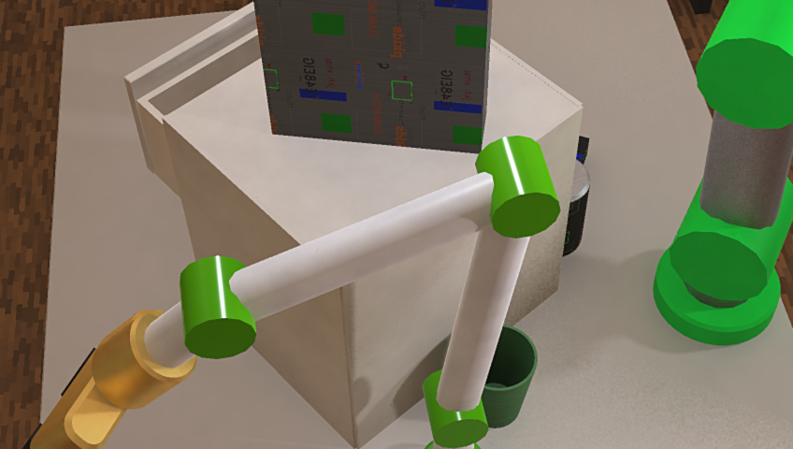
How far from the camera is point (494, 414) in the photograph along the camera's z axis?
1330mm

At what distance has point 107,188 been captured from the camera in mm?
1583

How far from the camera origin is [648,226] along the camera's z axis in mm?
1529

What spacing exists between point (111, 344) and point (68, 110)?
2.425 feet

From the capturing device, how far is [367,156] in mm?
1199

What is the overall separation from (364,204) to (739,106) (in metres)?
0.35

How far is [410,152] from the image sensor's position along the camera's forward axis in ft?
3.94

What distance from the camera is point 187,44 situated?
1.31 m

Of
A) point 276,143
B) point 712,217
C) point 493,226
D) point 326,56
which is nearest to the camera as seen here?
point 493,226

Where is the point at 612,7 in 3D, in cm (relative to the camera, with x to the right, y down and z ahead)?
(30.4, -30.6, 177.6)

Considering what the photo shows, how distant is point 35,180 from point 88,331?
113.9 centimetres

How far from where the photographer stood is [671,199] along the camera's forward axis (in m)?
1.55

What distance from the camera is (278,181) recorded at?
118.1 cm

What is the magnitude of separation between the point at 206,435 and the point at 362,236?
0.50 m

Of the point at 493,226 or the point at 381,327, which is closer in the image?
the point at 493,226

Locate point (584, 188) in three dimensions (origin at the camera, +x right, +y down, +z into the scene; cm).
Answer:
(21.3, -4.1, 142.7)

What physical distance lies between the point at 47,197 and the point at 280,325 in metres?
1.31

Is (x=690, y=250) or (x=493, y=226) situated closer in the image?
(x=493, y=226)

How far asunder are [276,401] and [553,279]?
342 millimetres

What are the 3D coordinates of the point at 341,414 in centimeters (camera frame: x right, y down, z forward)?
(-5.7, 19.8, 131.6)

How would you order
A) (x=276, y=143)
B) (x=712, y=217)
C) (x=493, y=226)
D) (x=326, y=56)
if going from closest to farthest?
1. (x=493, y=226)
2. (x=326, y=56)
3. (x=276, y=143)
4. (x=712, y=217)

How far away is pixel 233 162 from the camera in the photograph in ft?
3.93

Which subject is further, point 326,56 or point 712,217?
point 712,217
